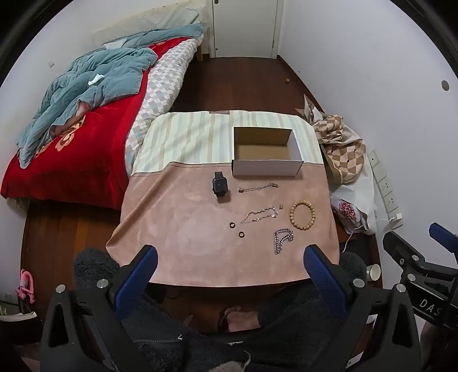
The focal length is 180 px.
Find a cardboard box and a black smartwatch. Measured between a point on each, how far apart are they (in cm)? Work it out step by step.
Cardboard box: pixel (261, 151), depth ≈ 50.8 cm
Black smartwatch: pixel (220, 182), depth ≈ 40.7 cm
Offset in the image plane ≈ 15.3 cm
Depth offset = 50.8 - 40.7 = 10.1 cm
Distance = √(offset in the image plane² + depth offset²) = √(15.3² + 10.1²) = 18.3 cm
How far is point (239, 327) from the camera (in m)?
0.48
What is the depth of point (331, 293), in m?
0.07
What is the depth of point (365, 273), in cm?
32.7
